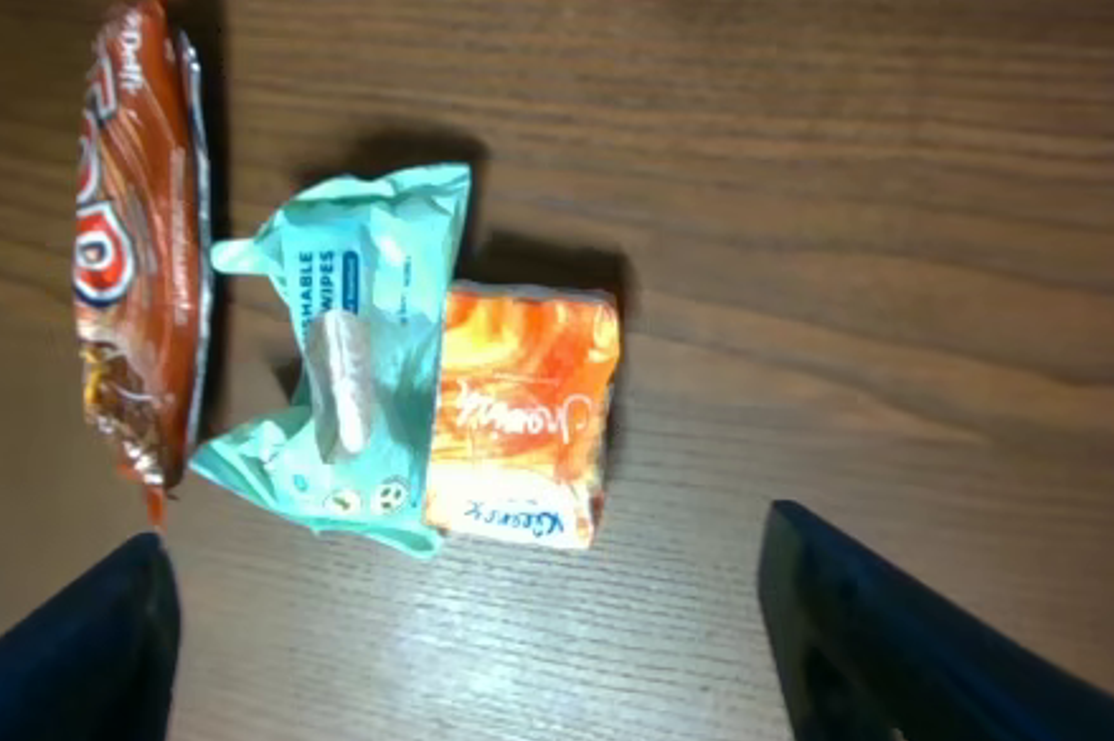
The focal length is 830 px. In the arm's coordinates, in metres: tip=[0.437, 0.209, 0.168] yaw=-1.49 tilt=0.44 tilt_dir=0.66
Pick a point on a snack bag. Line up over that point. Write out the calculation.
Snack bag: pixel (534, 338)
Going straight down, the gripper lands at: (572, 381)
Error right in the image: about -0.010 m
Error up in the image: about 0.013 m
Image right, in the arm's axes = (cos(yaw), sin(yaw)) = (cos(-1.49), sin(-1.49)) = (0.081, -0.997)
Image up, in the arm's axes = (-sin(yaw), cos(yaw)) = (0.997, 0.081)
Move = error right * image right + error up * image up = -0.010 * (0.081, -0.997) + 0.013 * (0.997, 0.081) = (0.012, 0.011) m
Target = tip + move = (0.437, 0.209) + (0.012, 0.011) = (0.449, 0.220) m
Distance to move = sqrt(0.012^2 + 0.011^2) = 0.016 m
Lined up to begin with (within 0.02 m)? 0.016 < 0.02, so yes
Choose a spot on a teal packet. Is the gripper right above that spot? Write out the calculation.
Teal packet: pixel (353, 252)
Going straight down, the gripper lands at: (572, 381)
Error right in the image: about -0.061 m
Error up in the image: about 0.036 m
Image right, in the arm's axes = (cos(yaw), sin(yaw)) = (cos(-1.49), sin(-1.49)) = (0.081, -0.997)
Image up, in the arm's axes = (-sin(yaw), cos(yaw)) = (0.997, 0.081)
Move = error right * image right + error up * image up = -0.061 * (0.081, -0.997) + 0.036 * (0.997, 0.081) = (0.031, 0.064) m
Target = tip + move = (0.437, 0.209) + (0.031, 0.064) = (0.468, 0.273) m
Distance to move = sqrt(0.031^2 + 0.064^2) = 0.071 m
Lined up (within 0.02 m)? 0.071 >= 0.02, so no
